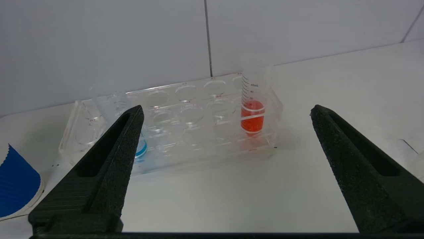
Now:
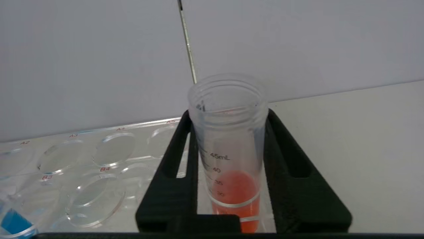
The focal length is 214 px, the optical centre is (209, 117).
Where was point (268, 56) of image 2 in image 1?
[257, 36]
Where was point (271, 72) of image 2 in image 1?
[259, 46]
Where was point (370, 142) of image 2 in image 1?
[319, 90]
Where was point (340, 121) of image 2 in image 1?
[302, 79]
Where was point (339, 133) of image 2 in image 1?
[301, 85]
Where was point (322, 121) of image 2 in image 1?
[291, 79]
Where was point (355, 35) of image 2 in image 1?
[312, 21]
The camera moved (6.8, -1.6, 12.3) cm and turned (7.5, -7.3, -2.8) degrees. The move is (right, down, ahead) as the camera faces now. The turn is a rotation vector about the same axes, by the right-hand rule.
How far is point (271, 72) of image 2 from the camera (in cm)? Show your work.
In image 1: (259, 46)
Lens distortion: small
Corrected for the turn = (259, 46) rotated by (-7.5, 7.3, 2.8) degrees = (289, 77)
Parallax in x = 289 - 271 = 18 px
Pixels from centre = 289 - 209 = 80 px
Depth = (focal length * move right - pixels from centre * move ahead) / parallax = (214 * 6.8 - 80 * 12.3) / 18 = (1455.2 - 984) / 18 = 471.2 / 18 = 26.2 cm
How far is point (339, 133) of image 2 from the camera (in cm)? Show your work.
In image 1: (301, 85)
Lens distortion: small
Corrected for the turn = (301, 85) rotated by (-7.5, 7.3, 2.8) degrees = (335, 118)
Parallax in y = 118 - 133 = -15 px
Pixels from centre = 118 - 117 = 1 px
Depth = (focal length * move down - pixels from centre * move ahead) / parallax = (214 * (-1.6) - 1 * 12.3) / (-15) = (-342.4 - 12.3) / (-15) = -354.7 / (-15) = 23.6 cm
